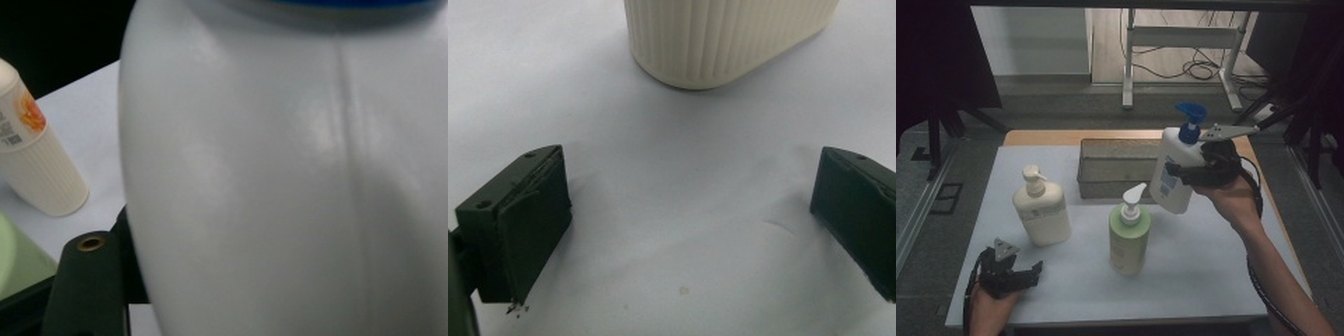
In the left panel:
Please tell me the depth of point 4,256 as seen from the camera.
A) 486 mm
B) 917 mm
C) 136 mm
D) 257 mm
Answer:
C
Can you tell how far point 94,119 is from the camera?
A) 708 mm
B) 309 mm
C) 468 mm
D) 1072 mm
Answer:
C
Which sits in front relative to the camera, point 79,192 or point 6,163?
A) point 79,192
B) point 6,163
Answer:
B
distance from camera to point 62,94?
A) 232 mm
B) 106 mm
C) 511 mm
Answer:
C
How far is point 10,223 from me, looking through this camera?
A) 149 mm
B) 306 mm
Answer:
A
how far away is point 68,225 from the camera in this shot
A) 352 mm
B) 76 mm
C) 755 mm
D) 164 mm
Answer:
A
